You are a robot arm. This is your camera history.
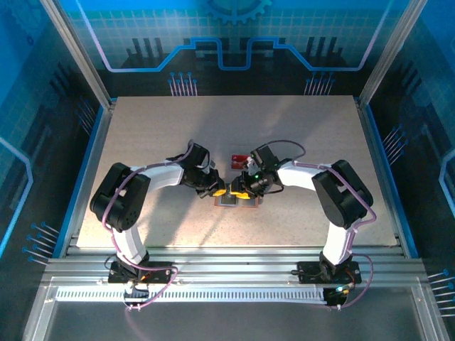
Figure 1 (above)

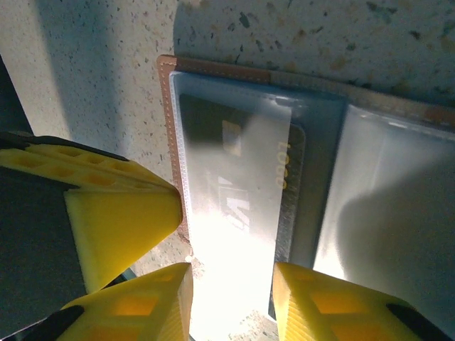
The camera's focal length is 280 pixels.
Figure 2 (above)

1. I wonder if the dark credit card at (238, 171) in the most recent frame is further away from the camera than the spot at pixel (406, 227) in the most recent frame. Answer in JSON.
{"value": true}
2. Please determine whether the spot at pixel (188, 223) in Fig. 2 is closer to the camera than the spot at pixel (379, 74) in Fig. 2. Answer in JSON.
{"value": false}
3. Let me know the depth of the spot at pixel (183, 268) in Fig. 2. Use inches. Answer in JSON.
{"value_in": 3.3}
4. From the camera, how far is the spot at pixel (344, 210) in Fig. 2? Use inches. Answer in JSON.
{"value_in": 3.1}
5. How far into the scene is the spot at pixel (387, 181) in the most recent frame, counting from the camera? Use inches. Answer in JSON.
{"value_in": 2.7}
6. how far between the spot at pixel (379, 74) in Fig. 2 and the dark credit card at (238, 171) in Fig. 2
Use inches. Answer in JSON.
{"value_in": 2.0}
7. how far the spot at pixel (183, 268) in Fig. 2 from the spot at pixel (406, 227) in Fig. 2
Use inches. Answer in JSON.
{"value_in": 2.4}
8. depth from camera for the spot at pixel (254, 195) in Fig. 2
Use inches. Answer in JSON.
{"value_in": 3.9}
